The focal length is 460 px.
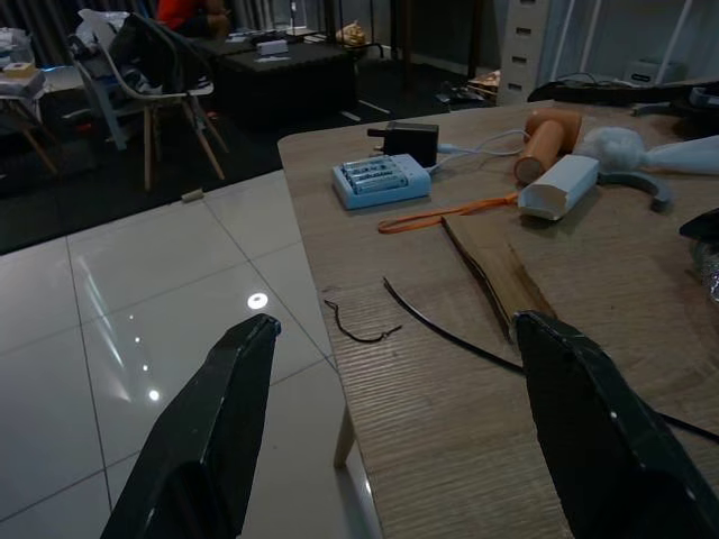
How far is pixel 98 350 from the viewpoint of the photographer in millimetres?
1339

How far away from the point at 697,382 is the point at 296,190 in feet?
1.19

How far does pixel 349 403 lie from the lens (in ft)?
0.82

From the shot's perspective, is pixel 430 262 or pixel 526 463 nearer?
pixel 526 463

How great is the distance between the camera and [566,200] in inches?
15.11

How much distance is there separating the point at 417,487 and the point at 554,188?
11.12 inches

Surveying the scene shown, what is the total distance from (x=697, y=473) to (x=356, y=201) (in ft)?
1.23

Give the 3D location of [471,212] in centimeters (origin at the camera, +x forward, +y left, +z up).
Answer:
(41.2, -9.2, 5.1)

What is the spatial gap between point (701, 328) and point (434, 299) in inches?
6.28

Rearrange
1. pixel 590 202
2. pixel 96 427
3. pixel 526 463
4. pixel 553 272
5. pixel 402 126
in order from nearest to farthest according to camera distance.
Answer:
pixel 526 463, pixel 553 272, pixel 590 202, pixel 402 126, pixel 96 427

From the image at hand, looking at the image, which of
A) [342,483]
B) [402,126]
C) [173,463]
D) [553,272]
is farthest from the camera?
[342,483]

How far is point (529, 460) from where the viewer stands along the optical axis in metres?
0.21

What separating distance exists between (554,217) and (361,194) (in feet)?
0.55

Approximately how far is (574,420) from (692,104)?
1.988 feet

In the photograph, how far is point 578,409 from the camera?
0.08m

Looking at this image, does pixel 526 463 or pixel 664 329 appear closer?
pixel 526 463

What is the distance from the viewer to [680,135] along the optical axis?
0.52m

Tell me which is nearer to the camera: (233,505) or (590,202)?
(233,505)

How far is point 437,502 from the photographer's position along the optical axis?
200 mm

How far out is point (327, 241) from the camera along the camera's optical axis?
38.6 cm

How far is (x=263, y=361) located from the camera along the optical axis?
9.6 centimetres

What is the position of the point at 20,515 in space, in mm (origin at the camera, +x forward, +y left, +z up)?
(964, 738, -520)

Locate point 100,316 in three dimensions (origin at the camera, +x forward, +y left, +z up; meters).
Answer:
(1.459, 0.864, -0.149)
